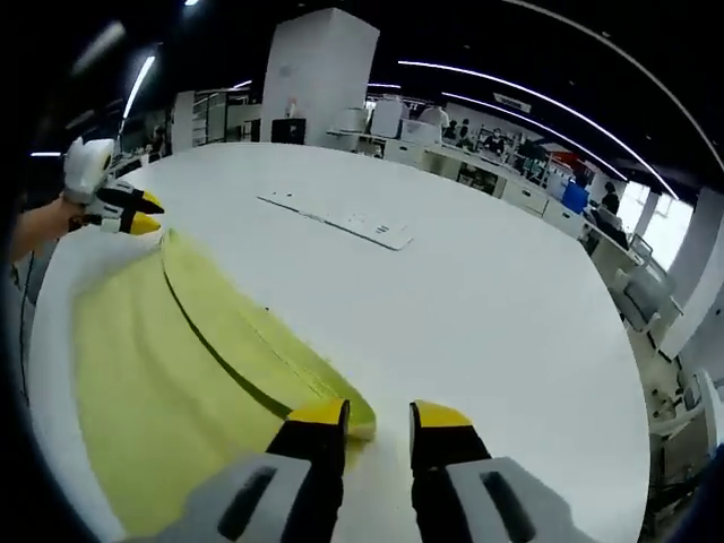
Query: Tell me the distance from the viewpoint to the spot at (498, 129). Tell me briefly.
Result: About 455.2cm from the camera.
Query: The spot at (192, 264) closer than 10cm to the lens? Answer yes or no.
Result: No
Query: If I'm looking through this camera, how far away is the pale flat strip @ (338, 221)? Tell me briefly.
Result: The camera is 33.9cm from the pale flat strip @ (338, 221).
Query: Depth of the spot at (276, 408) from the viewer? Tell me briefly.
Result: It's roughly 11.6cm from the lens.
